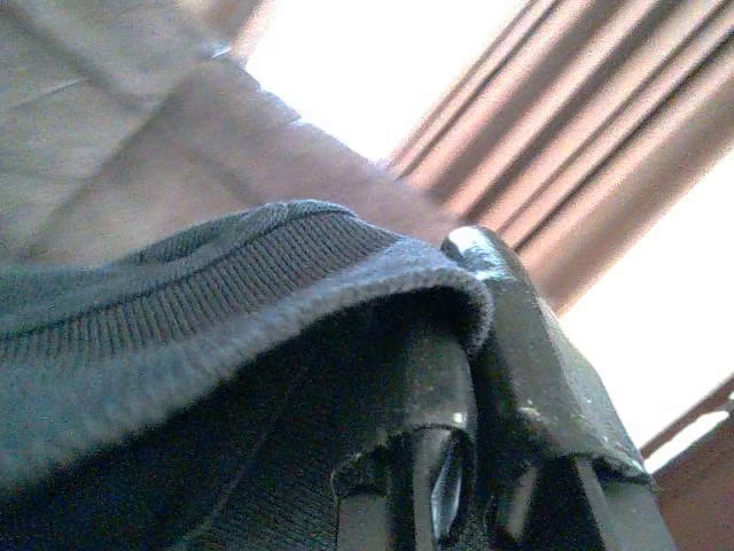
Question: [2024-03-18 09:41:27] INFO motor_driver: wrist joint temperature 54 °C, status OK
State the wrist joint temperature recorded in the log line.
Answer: 54 °C

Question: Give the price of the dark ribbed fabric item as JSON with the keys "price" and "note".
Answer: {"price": null, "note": "The price can't be told from the photo."}

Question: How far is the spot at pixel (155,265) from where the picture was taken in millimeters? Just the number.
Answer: 85

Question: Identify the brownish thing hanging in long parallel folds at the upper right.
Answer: It looks like a curtain.

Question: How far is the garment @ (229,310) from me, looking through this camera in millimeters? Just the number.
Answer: 70

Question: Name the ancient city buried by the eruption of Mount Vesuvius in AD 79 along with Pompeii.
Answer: Herculaneum

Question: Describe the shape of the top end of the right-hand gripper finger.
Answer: It has a blunt, rounded tip.

